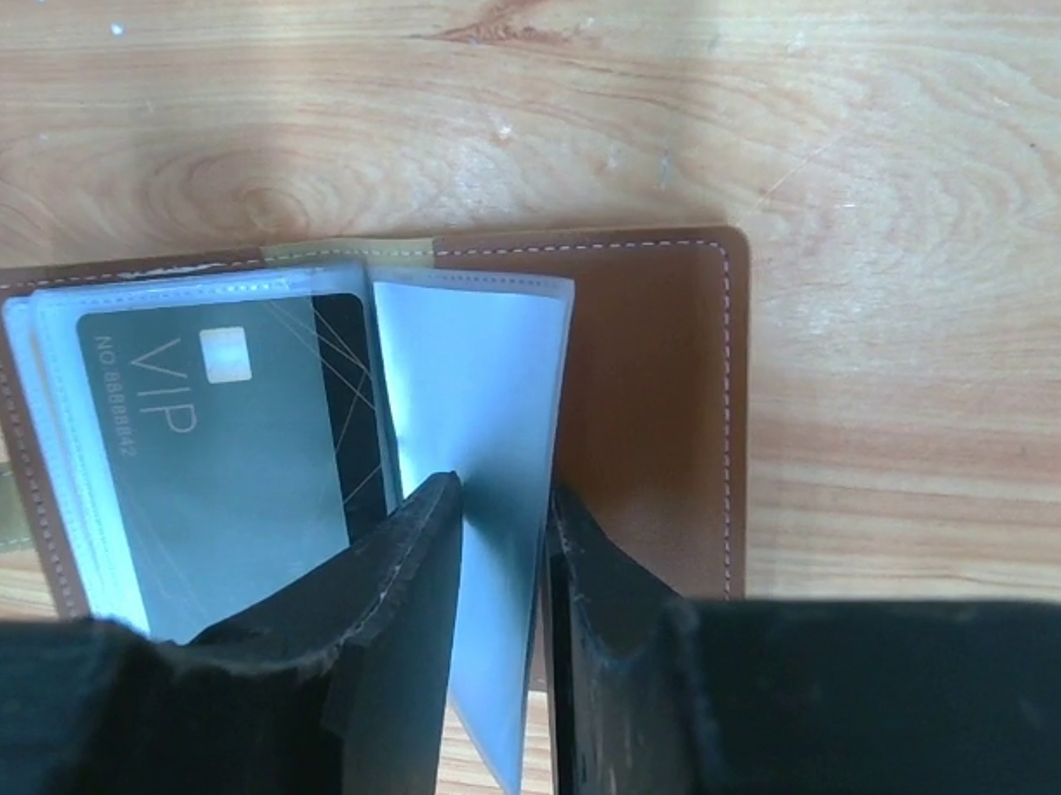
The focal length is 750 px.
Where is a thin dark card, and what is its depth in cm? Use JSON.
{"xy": [230, 382], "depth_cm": 14.7}
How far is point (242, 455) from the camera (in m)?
0.15
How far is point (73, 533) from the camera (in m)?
0.15
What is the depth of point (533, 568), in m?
0.13
